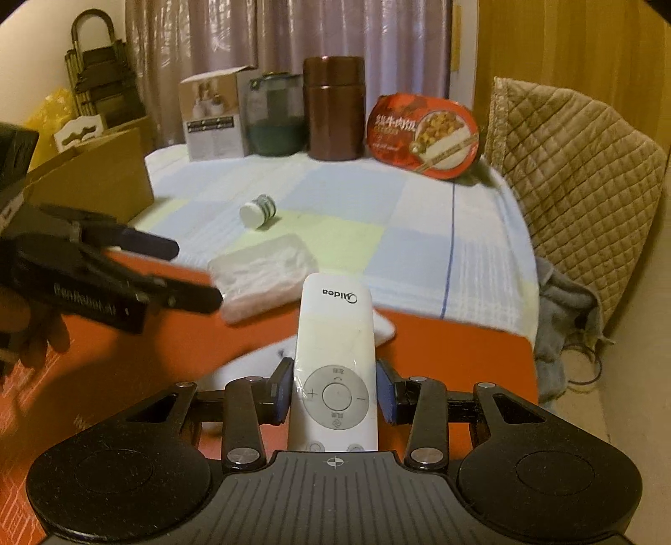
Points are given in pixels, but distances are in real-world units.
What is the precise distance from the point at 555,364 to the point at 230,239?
634mm

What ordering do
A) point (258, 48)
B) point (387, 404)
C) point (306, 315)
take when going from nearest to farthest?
1. point (387, 404)
2. point (306, 315)
3. point (258, 48)

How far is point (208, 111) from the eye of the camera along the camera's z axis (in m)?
0.509

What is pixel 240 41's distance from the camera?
115.9cm

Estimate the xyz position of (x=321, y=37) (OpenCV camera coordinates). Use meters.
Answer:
(-0.067, -1.162, 1.097)

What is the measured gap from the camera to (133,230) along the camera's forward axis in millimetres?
211

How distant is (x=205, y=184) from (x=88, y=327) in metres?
0.324

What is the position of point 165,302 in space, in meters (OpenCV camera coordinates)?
(-0.092, 0.007, 0.152)

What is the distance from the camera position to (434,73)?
1.062m

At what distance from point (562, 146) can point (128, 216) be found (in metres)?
0.732

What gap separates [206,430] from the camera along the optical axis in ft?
0.513

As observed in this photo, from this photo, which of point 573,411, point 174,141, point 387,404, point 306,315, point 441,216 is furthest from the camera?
point 174,141

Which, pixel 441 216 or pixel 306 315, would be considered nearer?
pixel 306 315

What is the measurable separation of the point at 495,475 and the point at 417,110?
518 millimetres

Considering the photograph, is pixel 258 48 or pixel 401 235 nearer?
pixel 401 235

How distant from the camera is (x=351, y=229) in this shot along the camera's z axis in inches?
13.50

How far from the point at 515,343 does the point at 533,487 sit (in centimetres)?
20.2

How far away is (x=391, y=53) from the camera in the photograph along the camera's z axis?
1.029m

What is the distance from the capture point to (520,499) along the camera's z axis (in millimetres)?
39

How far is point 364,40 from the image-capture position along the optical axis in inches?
41.10

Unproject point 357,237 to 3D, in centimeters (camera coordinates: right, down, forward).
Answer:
(2.3, -5.5, 33.0)

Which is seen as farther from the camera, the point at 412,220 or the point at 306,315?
the point at 412,220

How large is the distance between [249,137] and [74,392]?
0.544 metres
